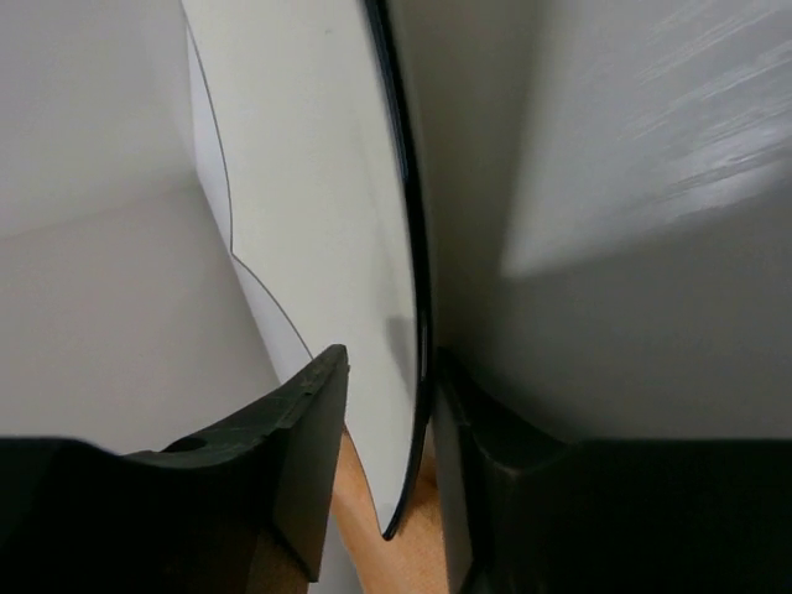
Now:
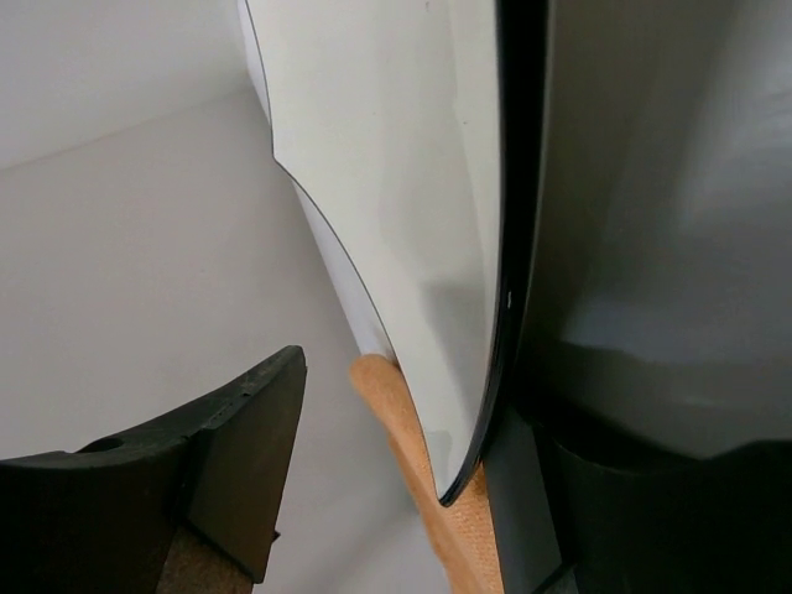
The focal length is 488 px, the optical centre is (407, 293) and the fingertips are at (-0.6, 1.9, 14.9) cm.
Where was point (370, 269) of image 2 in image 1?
[312, 329]
